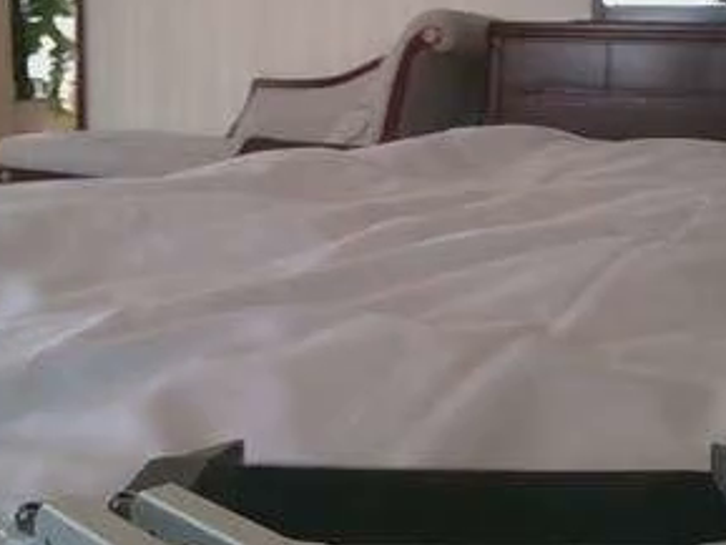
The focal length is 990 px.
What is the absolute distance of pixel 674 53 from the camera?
287.5cm

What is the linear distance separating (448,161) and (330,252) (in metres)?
0.604

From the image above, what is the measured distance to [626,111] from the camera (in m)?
2.974

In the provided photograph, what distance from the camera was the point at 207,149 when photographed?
3.656m

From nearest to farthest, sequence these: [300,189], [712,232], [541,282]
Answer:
[541,282] < [712,232] < [300,189]

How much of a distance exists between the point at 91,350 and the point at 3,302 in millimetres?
118

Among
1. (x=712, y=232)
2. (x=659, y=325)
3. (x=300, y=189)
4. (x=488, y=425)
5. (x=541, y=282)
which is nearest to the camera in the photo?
(x=488, y=425)

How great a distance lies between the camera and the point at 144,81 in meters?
4.382

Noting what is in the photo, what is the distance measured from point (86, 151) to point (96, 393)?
351.7cm

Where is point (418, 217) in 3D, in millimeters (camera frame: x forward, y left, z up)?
(741, -43, 42)

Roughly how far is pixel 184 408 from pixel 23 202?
37.8 cm

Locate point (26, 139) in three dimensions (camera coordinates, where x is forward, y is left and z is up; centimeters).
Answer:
(385.2, 128.2, 51.4)

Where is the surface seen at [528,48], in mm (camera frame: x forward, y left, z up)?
(3093, -532, 715)

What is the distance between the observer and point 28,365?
0.376 meters

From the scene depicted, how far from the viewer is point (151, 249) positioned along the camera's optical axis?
62.1cm

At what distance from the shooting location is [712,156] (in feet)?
4.008

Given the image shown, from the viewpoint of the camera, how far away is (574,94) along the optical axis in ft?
9.992

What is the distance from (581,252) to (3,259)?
0.330 m

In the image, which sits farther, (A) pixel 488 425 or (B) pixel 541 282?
(B) pixel 541 282

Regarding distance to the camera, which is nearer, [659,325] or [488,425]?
[488,425]

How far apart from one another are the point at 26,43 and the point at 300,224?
4804mm

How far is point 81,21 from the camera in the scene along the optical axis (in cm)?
448.2

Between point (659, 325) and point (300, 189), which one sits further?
point (300, 189)
